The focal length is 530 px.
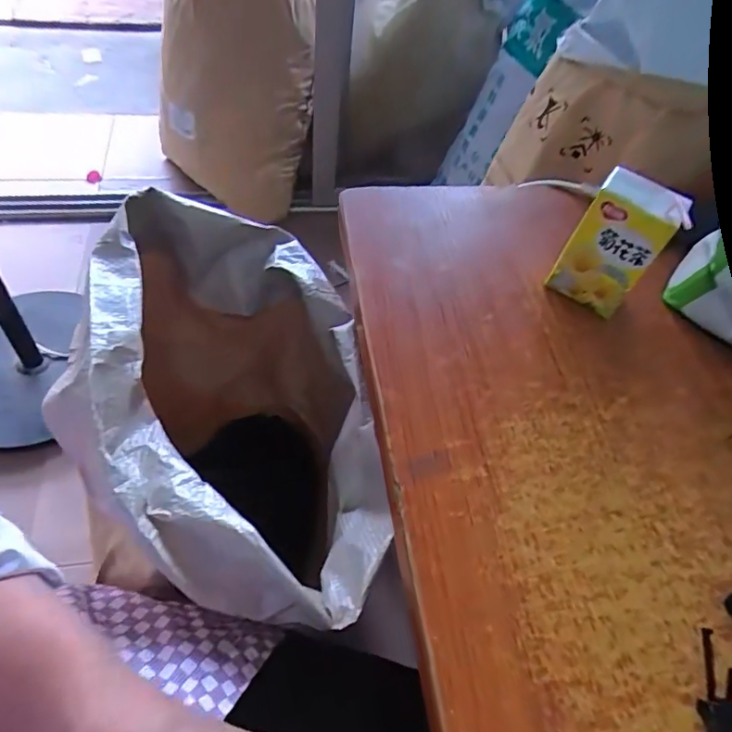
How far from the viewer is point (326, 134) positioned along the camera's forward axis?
1.209 m

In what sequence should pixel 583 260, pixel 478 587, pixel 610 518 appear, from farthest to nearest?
pixel 583 260
pixel 610 518
pixel 478 587

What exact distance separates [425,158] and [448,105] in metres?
0.127

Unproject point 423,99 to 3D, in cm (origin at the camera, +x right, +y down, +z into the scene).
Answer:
(12.7, -58.2, 115.3)

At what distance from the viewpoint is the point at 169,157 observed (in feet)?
4.416

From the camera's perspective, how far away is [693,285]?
46.3 centimetres

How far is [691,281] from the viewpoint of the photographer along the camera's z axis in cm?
46.6

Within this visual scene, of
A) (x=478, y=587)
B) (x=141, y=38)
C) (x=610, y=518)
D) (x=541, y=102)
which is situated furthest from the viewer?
(x=141, y=38)

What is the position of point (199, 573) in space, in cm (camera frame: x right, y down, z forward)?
(-12.4, 15.5, 39.5)

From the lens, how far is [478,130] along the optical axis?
3.423 ft

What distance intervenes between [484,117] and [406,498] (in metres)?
0.901

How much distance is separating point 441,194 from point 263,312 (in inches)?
9.02

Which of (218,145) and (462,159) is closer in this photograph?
(462,159)

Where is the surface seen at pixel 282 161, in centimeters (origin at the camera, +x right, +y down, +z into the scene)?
(-19.5, -47.4, 122.4)

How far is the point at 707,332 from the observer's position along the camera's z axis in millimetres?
474

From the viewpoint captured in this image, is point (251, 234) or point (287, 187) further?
point (287, 187)

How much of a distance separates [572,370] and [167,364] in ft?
1.764

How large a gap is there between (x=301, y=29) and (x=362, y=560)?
1.003m

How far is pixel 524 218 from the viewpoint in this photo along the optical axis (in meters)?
0.527

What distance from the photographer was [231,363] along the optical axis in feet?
2.445

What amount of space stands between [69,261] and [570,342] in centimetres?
125.9

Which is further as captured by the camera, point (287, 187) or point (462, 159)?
point (287, 187)

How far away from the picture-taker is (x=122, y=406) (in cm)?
42.6
